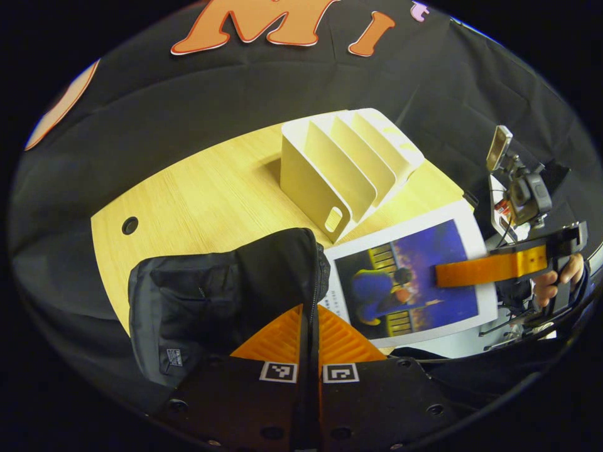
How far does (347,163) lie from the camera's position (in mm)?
398

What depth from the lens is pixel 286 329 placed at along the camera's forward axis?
10.5cm

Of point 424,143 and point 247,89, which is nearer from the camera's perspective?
point 247,89

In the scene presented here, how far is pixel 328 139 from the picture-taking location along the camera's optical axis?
0.394 meters

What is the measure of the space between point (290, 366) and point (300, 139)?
18.81 inches

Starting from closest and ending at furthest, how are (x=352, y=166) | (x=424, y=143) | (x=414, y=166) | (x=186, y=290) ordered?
1. (x=186, y=290)
2. (x=352, y=166)
3. (x=414, y=166)
4. (x=424, y=143)

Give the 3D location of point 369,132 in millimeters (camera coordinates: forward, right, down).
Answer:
(481, 186, -296)

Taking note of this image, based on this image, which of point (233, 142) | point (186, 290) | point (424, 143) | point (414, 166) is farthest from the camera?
point (424, 143)

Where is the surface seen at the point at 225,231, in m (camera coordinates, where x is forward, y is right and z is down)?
(0.438, -0.174, 0.015)

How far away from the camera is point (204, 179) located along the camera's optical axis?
51.6 centimetres

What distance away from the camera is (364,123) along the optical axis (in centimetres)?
47.7

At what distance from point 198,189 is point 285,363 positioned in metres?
0.542

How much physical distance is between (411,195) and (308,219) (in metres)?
0.378

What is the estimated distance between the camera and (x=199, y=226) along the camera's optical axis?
43.6 centimetres

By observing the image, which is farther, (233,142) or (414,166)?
(233,142)

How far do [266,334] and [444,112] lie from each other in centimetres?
125.8

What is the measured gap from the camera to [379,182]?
46.0 cm

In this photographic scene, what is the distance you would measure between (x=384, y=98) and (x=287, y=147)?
0.749 m

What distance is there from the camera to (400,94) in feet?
2.195

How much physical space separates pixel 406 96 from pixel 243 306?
3.774ft

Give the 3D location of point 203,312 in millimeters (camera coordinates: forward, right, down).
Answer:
(292, -173, 171)

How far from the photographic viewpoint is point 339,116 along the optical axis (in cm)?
45.0
